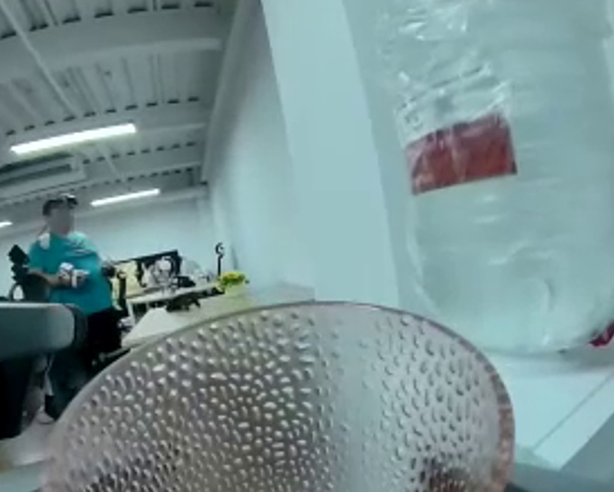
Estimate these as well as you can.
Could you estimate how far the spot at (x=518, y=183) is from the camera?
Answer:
0.282 metres
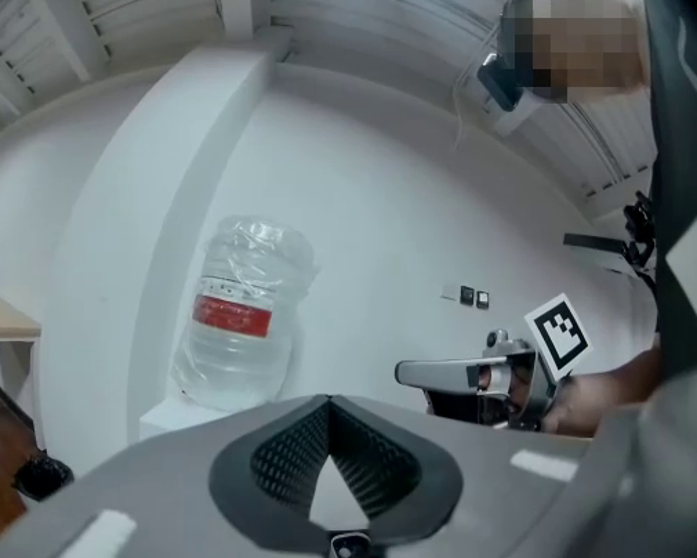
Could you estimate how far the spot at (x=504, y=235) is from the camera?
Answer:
1.311 metres
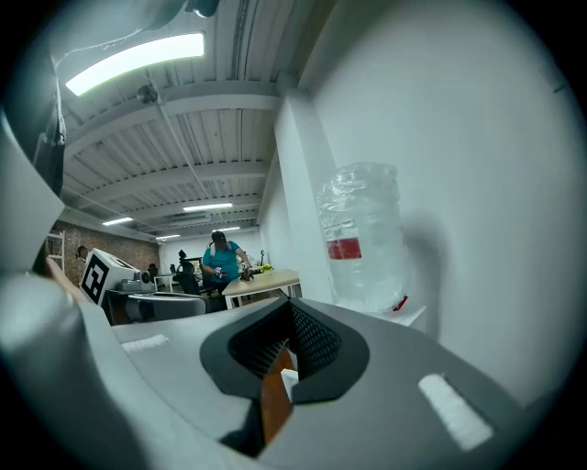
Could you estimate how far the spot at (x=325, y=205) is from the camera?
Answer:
0.423 metres
